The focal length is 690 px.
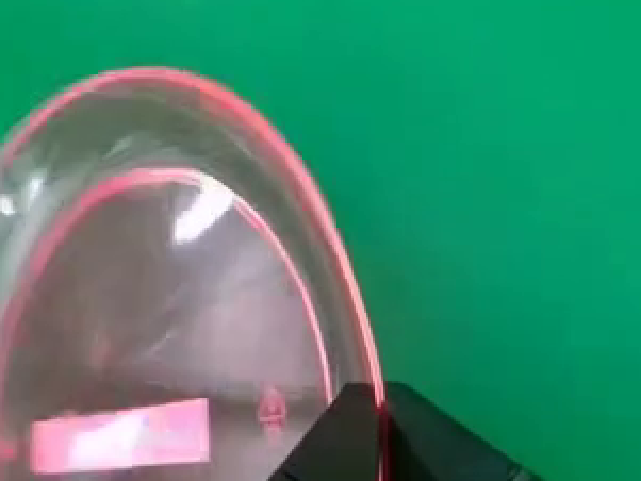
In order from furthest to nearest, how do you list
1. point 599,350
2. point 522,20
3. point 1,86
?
1. point 1,86
2. point 522,20
3. point 599,350

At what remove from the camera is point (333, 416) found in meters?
0.090

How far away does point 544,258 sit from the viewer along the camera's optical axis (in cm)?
17.3

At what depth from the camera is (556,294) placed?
0.559 ft

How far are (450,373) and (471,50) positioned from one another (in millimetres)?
86

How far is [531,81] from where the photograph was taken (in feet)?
0.602

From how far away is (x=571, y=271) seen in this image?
17.0cm

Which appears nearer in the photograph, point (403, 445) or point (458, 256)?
point (403, 445)

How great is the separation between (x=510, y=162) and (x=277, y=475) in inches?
5.10

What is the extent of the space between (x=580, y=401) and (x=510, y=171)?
6.0 centimetres

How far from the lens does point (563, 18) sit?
0.184m

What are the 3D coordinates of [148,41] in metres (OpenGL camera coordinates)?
(-0.055, 0.062, -0.221)

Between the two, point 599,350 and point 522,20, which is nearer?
point 599,350

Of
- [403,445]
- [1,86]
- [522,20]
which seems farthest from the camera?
[1,86]

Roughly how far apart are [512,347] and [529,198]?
0.038m

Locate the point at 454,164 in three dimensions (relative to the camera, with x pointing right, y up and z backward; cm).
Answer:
(3.5, 2.0, -18.5)

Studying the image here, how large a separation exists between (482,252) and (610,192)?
34mm

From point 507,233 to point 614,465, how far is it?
0.061 m

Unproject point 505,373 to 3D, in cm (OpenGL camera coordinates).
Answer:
(4.6, -3.3, -17.0)

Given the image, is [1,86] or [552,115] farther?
[1,86]

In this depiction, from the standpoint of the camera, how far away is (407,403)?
96 millimetres

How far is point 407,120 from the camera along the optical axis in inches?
7.53

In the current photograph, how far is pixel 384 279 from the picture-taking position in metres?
0.184
